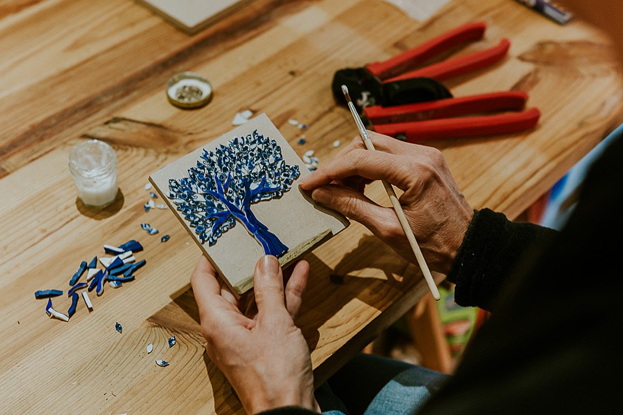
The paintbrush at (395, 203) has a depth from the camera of 0.608 metres.
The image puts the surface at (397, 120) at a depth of 0.725 metres.
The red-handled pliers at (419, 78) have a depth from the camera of 0.726 metres.
